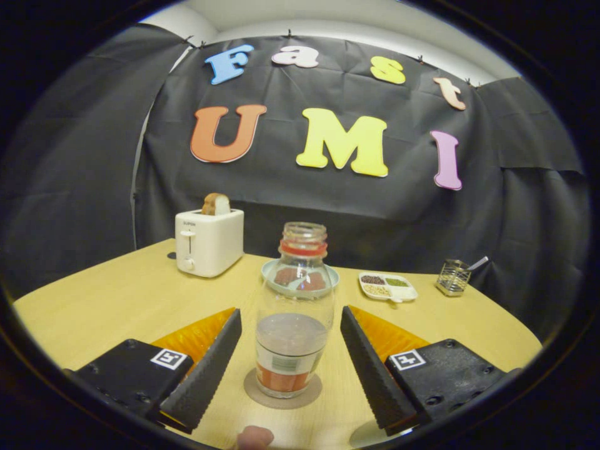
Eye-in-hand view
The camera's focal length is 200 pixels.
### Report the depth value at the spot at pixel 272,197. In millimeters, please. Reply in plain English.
Seen from the camera, the spot at pixel 272,197 lies at a depth of 716mm.

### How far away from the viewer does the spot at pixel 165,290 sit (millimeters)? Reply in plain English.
The camera sees the spot at pixel 165,290 at a depth of 351mm.

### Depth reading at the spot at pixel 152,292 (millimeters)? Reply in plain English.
The range from the camera to the spot at pixel 152,292 is 327mm.

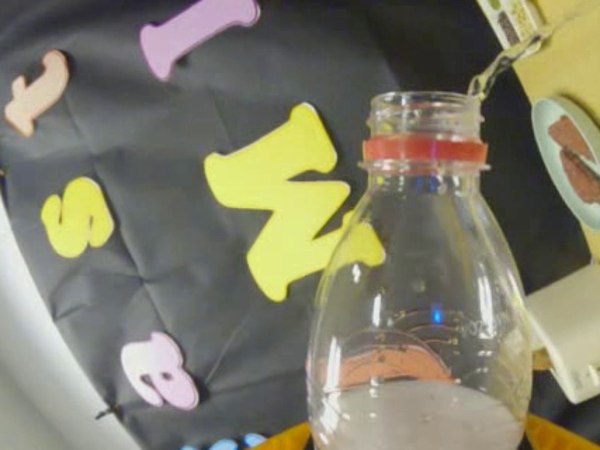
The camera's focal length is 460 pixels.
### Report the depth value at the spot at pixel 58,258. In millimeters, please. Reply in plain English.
Seen from the camera, the spot at pixel 58,258 lies at a depth of 1244mm.

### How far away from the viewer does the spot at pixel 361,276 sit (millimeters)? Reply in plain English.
The camera sees the spot at pixel 361,276 at a depth of 101mm.

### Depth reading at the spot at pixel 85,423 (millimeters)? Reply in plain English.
The range from the camera to the spot at pixel 85,423 is 1998mm.

